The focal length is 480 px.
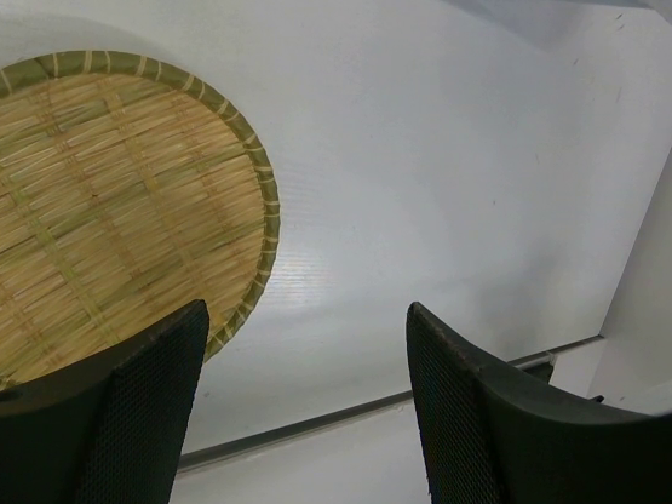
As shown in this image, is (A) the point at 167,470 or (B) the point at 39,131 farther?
(B) the point at 39,131

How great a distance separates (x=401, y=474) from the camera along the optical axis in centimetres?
51.1

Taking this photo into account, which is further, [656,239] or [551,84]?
[656,239]

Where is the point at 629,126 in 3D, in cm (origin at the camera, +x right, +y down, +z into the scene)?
(36.1, -15.4, 59.1)

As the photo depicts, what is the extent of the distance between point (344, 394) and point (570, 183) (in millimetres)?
353

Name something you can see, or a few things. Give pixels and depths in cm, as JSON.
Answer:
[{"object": "metal strip", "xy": [360, 413], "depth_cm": 43.3}]

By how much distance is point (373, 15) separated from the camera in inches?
11.81

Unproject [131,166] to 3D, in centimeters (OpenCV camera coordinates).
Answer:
(-9.9, -4.1, 22.7)

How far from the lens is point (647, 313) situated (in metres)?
0.754

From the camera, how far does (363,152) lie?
1.089 feet

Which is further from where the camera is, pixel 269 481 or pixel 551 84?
pixel 551 84

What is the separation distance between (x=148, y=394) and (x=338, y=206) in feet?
0.810

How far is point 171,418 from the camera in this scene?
113 millimetres

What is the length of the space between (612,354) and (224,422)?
27.90 inches

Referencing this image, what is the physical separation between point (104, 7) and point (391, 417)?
0.398 m

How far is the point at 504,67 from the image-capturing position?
1.308 ft

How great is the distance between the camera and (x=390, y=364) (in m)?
0.439

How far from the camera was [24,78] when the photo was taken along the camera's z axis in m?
0.179
